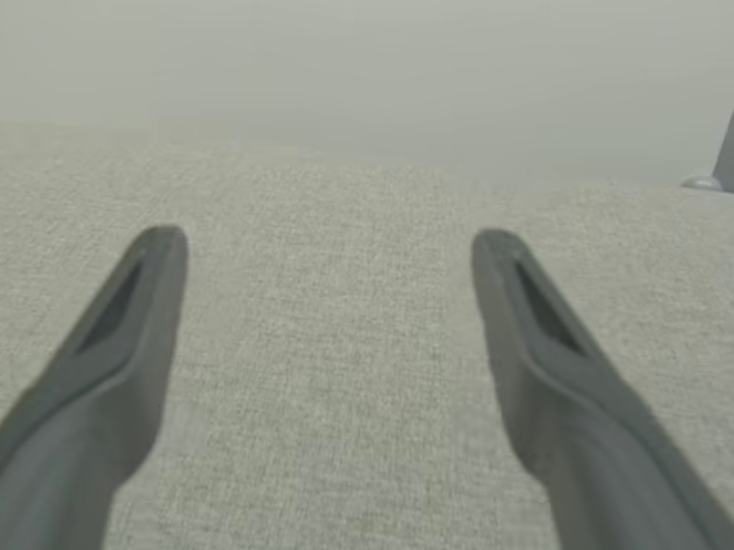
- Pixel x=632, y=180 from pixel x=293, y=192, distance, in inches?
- In the real scene, pixel x=632, y=180 and pixel x=293, y=192 are separated by 17.6 in, point to point.
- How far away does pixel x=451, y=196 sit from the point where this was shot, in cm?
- Pixel x=451, y=196 is at a depth of 39.2 cm.
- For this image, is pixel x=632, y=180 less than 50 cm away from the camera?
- Nope.
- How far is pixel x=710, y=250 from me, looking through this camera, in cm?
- The depth of pixel x=710, y=250 is 35.8 cm.
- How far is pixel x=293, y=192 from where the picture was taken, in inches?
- Pixel x=293, y=192 lies at roughly 15.3 in from the camera.
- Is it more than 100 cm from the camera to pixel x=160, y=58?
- Nope.
